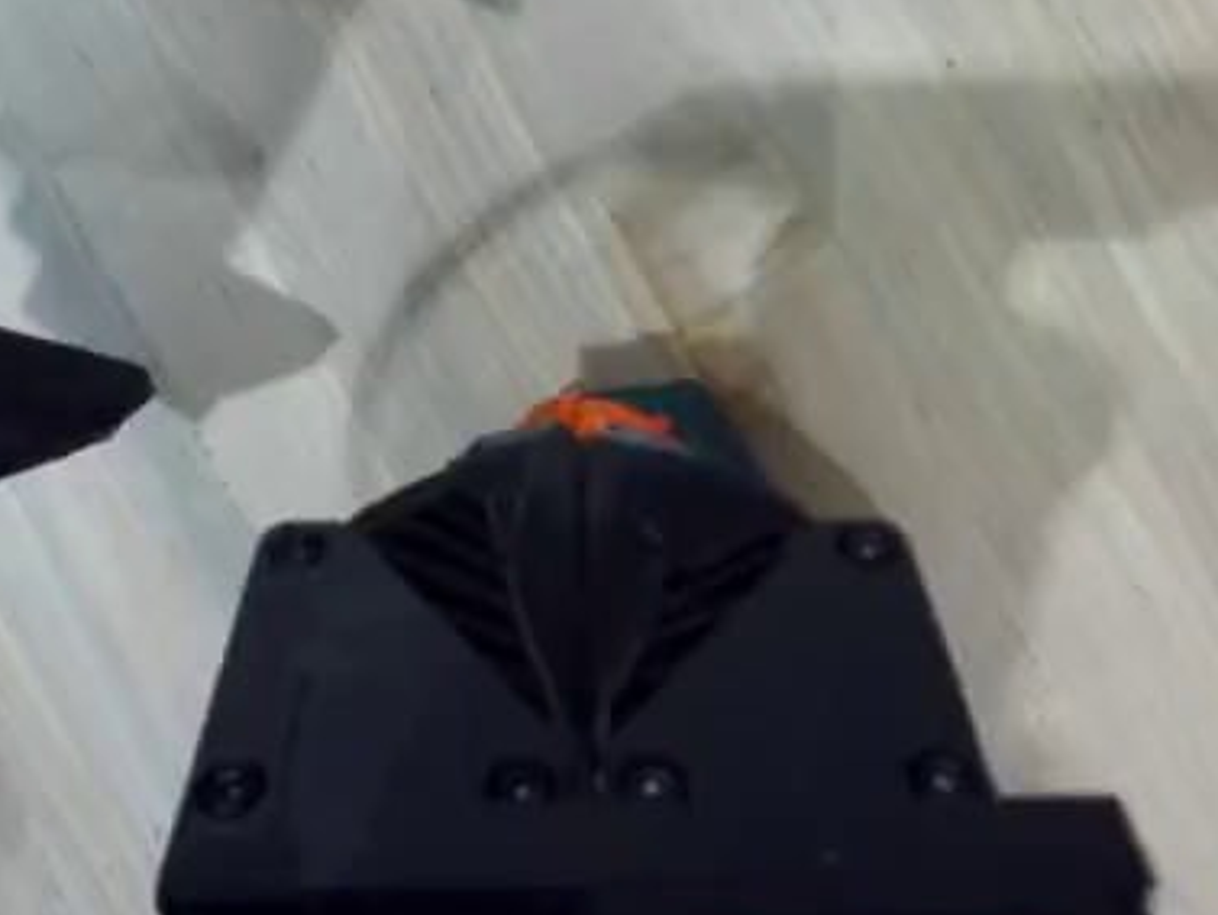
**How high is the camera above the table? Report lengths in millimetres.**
315 mm.

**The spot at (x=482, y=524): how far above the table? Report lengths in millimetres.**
179 mm.

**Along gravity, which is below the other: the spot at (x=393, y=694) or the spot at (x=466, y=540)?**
The spot at (x=466, y=540).

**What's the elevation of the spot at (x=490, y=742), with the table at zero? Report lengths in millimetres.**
217 mm.

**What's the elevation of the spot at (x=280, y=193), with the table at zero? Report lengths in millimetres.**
0 mm.

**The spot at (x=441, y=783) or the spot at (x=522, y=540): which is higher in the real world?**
The spot at (x=441, y=783).

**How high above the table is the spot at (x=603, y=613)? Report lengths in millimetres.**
189 mm.

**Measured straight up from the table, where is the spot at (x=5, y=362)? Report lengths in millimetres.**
114 mm.

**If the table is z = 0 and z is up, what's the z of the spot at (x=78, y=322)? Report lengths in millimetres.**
0 mm.

